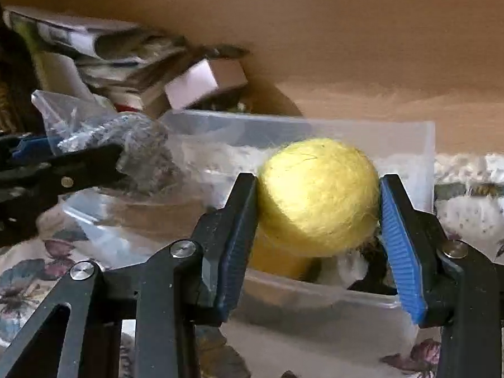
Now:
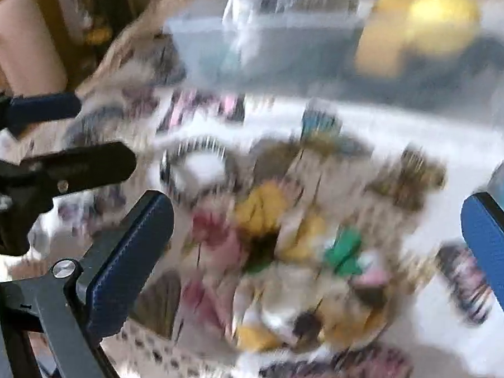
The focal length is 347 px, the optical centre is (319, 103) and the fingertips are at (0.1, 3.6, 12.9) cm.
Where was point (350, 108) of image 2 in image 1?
[235, 328]
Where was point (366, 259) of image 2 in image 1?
out of view
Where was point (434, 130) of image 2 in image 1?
[316, 358]
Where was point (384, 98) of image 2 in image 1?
[269, 322]
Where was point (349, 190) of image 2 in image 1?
out of view
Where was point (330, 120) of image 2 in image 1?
[215, 335]
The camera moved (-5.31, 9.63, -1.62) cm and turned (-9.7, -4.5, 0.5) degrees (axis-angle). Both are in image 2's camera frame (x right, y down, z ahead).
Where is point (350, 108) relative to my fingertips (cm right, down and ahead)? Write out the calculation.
In image 1: (235, 328)
Lens distortion: too large to triangulate
Estimated depth: about 21.0 cm
Right of the camera = (x - centre x) * depth / focal length = (350 - 319) * 21.0 / 347 = 1.9 cm
Down from the camera = (y - centre y) * depth / focal length = (108 - 103) * 21.0 / 347 = 0.3 cm
Offset = (right, down, depth) - fingertips = (1.9, 0.3, 21.0) - (0.1, 3.6, 12.9) = (1.8, -3.3, 8.1) cm
If I closed now, would that point be between the fingertips? no
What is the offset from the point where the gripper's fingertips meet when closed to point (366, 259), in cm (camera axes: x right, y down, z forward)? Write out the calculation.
In image 1: out of view, so can't triangulate
Estimated depth: about 12.1 cm
Right of the camera: about 1.8 cm
Down from the camera: about 5.9 cm
Offset = (right, down, depth) - fingertips = (1.8, 5.9, 12.1) - (0.1, 3.6, 12.9) = (1.7, 2.3, -0.8) cm
If I closed now, would that point be between the fingertips? no
